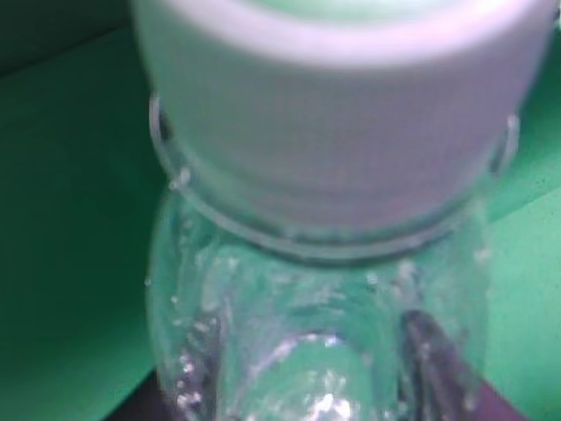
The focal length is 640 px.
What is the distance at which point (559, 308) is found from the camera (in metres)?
0.418

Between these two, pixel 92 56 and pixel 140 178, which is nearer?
pixel 140 178

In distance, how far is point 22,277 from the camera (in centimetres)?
48.1

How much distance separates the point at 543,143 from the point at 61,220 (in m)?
0.392

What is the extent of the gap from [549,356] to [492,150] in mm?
177

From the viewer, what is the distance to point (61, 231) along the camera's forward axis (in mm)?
506

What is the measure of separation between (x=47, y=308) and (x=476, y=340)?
29.6cm

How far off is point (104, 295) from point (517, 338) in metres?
0.284

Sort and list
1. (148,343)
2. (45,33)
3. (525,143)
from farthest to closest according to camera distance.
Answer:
(45,33) → (525,143) → (148,343)

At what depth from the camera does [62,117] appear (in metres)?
0.593

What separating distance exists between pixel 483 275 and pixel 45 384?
0.300 m

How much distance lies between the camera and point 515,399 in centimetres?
38.3

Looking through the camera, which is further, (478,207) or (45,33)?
(45,33)

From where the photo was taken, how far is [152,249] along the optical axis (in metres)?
0.485

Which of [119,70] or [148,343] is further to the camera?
[119,70]

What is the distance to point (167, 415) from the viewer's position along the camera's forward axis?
82mm

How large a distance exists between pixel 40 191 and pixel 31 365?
0.524 ft

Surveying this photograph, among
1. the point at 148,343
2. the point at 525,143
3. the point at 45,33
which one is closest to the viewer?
the point at 148,343

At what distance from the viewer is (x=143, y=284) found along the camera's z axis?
0.467 meters

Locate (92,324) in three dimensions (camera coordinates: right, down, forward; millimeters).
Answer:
(-130, 79, 450)

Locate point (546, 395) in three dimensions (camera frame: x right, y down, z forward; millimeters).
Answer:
(159, 111, 383)

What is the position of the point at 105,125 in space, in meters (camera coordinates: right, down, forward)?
(-0.158, -0.077, 0.582)

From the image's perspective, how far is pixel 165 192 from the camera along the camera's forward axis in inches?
20.55
